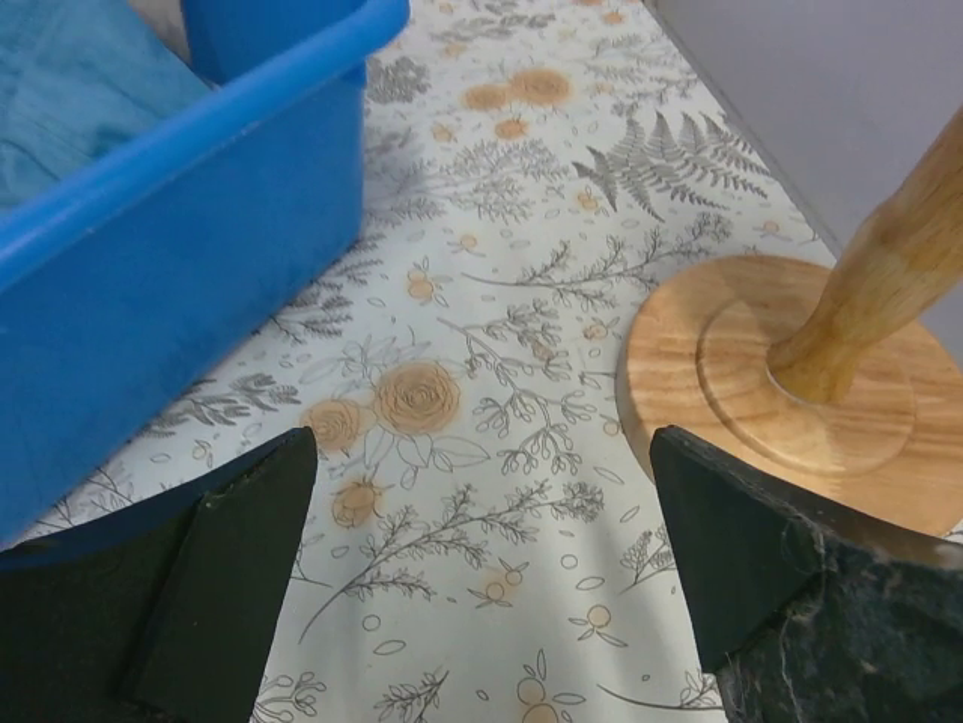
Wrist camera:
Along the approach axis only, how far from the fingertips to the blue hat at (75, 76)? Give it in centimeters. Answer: approximately 15.5 centimeters
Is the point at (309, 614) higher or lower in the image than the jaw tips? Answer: lower
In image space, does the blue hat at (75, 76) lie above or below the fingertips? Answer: above
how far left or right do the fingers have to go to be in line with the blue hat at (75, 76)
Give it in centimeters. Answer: left 16.3 centimeters
